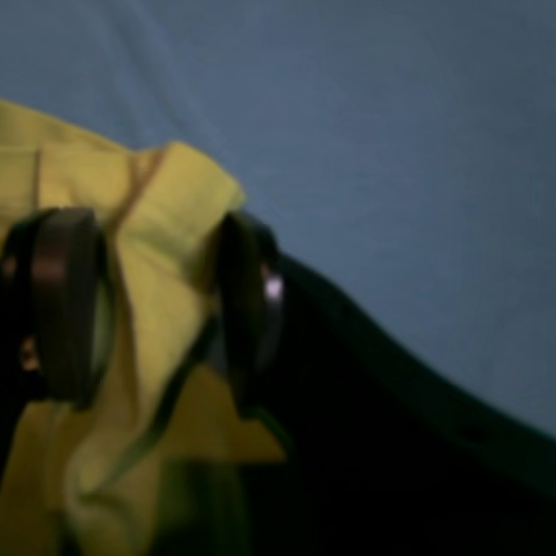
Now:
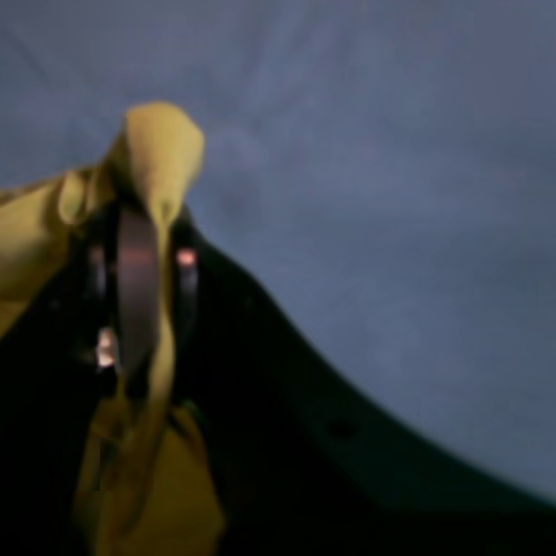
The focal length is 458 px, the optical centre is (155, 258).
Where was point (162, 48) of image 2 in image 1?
out of view
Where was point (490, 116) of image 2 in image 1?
out of view
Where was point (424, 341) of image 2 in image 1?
[517, 41]
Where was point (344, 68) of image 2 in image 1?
out of view
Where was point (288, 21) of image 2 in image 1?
out of view
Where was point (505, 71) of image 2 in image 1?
out of view
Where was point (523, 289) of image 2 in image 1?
out of view
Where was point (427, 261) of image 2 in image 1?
out of view
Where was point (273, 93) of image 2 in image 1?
out of view
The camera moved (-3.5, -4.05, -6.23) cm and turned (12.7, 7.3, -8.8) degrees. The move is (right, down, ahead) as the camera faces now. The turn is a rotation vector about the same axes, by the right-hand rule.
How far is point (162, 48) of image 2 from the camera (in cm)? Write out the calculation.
Same point in image 1: out of view, so can't triangulate
Depth ≈ 21.7 cm
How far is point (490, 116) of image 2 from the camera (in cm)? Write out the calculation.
Same point in image 1: out of view, so can't triangulate
Depth ≈ 16.9 cm
